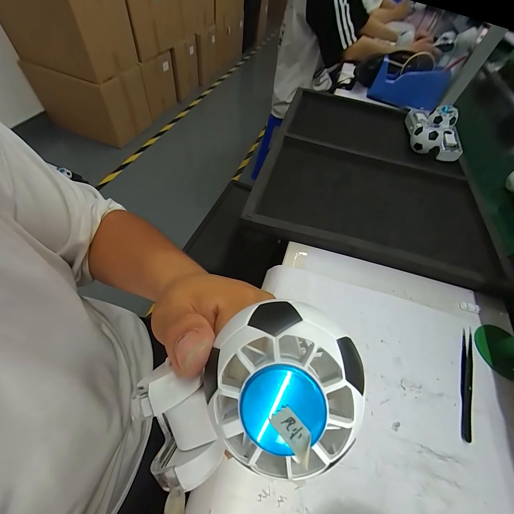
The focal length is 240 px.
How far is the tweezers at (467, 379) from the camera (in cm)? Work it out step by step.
Opposite edges: (466, 334), (466, 442)
Real size across the line of sight: about 12.9 cm
Apparent size = 442 - 334 = 108 px
Depth = focal length * real size / apparent size = 240 * 12.9 / 108 = 28.7 cm
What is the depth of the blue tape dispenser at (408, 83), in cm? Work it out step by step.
Opposite edges: (374, 78), (444, 92)
Real size across the line of sight: about 22.9 cm
Apparent size = sqrt((444 - 374)^2 + (92 - 78)^2) = 71 px
Depth = focal length * real size / apparent size = 240 * 22.9 / 71 = 77.4 cm
